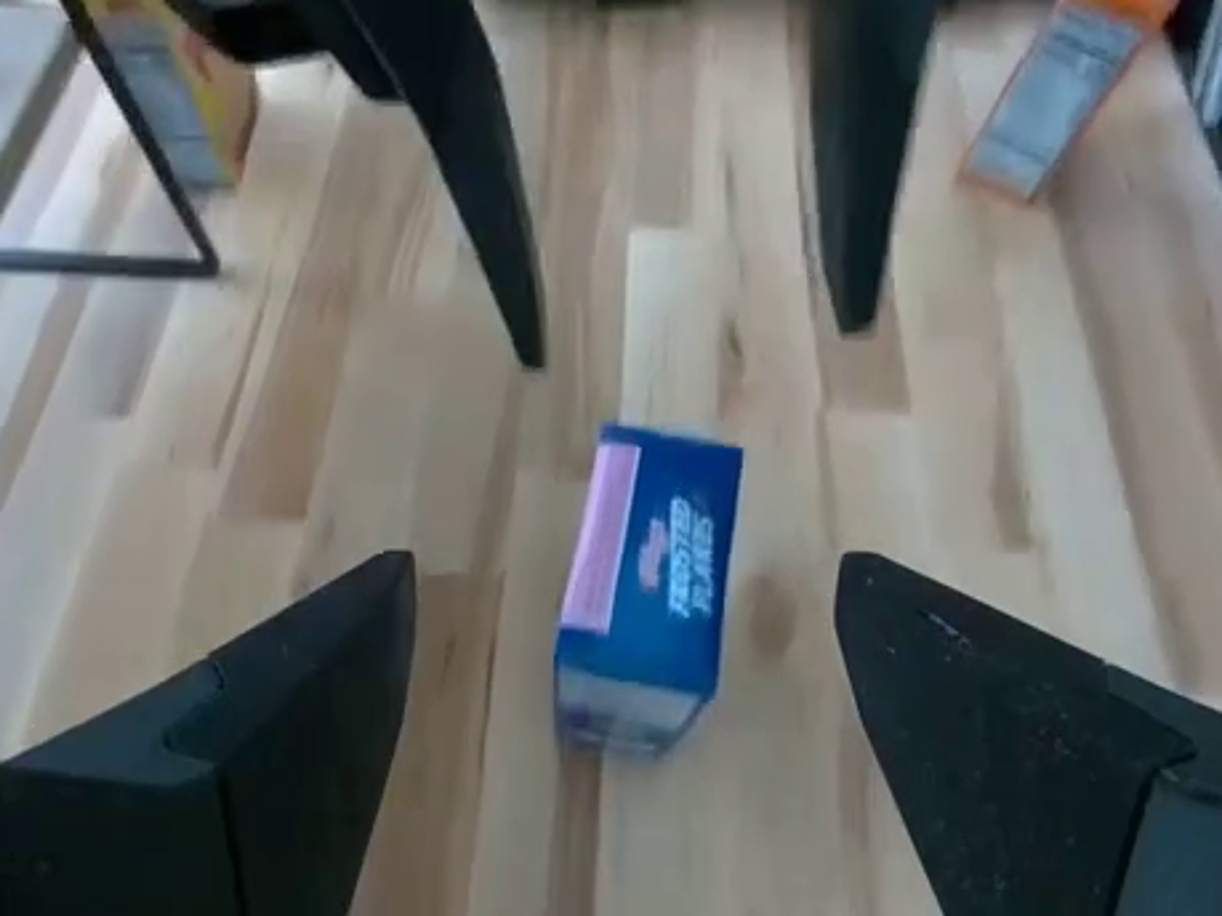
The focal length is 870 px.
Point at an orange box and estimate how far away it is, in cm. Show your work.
Location: (1071, 75)
Endpoints: (1035, 38), (1112, 86)
Apparent size = sqrt((1112 - 1035)**2 + (86 - 38)**2) = 91 px
Physical size ~ 4.0 cm
Depth = focal length * physical size / apparent size = 870 * 4.0 / 91 = 38.2 cm
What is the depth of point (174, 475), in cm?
38.2
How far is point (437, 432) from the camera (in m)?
0.392
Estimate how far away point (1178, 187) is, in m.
0.460
